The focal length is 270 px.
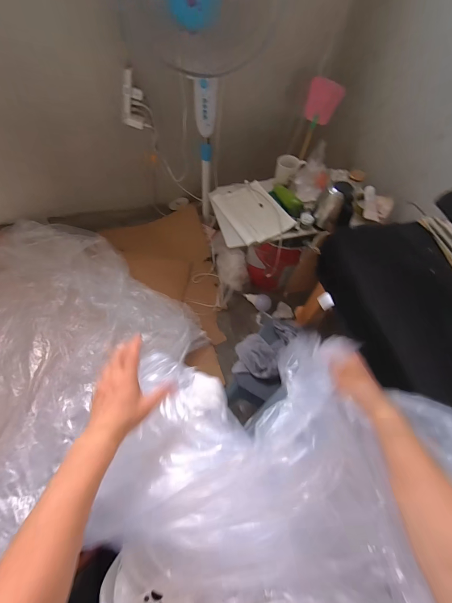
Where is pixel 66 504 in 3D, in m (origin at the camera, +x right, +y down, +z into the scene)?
(-0.173, 0.219, 0.297)

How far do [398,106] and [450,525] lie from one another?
1.127 meters

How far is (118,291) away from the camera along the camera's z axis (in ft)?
3.733

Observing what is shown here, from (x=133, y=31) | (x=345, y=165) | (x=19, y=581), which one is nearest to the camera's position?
(x=19, y=581)

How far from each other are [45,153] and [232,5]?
3.610 feet

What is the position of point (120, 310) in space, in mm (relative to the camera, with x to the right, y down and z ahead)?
(-422, 37, 1102)

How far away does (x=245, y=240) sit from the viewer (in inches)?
35.15

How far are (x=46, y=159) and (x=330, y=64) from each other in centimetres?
134.3

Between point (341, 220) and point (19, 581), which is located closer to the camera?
point (19, 581)

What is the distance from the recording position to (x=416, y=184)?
2.979 ft

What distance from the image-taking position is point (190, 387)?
0.508 meters

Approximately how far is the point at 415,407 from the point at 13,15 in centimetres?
169.8

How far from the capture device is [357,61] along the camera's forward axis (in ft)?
3.234

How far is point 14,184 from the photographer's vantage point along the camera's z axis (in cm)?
136.8

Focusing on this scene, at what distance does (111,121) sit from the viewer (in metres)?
1.308

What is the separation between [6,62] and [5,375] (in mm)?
1216

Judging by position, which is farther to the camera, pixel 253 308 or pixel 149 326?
pixel 253 308

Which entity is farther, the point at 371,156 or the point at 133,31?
the point at 371,156

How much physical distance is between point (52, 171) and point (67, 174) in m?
0.065

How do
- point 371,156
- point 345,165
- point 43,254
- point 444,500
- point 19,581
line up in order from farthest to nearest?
point 43,254 > point 345,165 > point 371,156 > point 444,500 > point 19,581

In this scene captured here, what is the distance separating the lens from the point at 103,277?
4.092 feet

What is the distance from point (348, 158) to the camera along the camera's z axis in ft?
3.732

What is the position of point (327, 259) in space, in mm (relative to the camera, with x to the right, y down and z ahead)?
(230, -95, 623)
